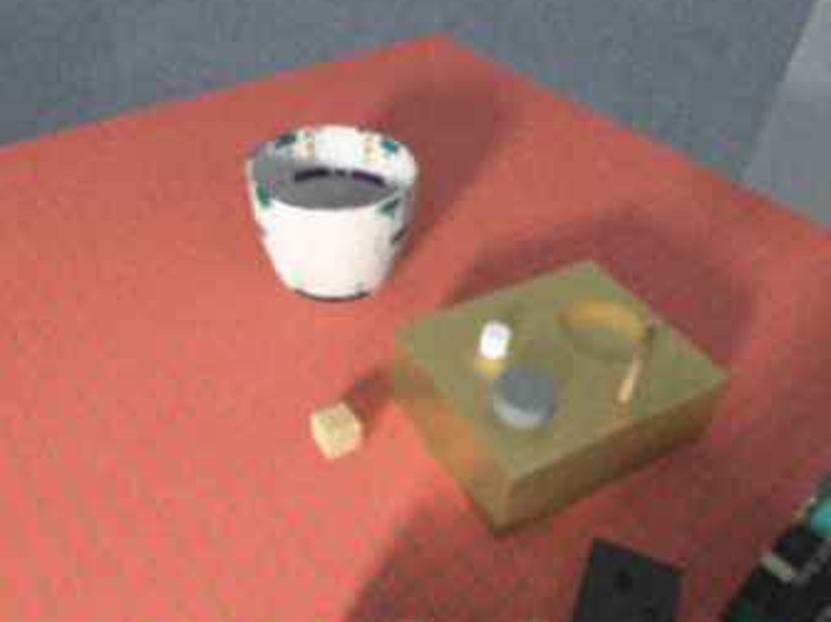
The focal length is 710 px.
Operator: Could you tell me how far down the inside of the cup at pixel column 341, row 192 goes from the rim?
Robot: about 2.8 in
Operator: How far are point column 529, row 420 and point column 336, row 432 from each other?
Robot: about 3.7 in
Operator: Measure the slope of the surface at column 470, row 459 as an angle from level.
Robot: about 90°
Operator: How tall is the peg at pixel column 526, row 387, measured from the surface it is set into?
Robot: about 0.4 in
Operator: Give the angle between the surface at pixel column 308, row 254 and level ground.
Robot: about 82°
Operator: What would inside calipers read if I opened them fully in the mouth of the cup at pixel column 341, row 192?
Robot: about 3.7 in
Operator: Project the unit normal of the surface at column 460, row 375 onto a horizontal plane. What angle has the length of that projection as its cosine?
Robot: about 90°
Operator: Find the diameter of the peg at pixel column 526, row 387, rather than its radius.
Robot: about 1.1 in
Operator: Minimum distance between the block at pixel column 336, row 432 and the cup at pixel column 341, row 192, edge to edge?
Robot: about 3.5 in
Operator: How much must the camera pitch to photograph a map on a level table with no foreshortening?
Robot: about 49°
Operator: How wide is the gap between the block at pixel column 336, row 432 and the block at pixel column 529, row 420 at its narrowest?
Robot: about 1.2 in
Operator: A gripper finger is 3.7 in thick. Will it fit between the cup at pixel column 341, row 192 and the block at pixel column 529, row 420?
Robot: nope
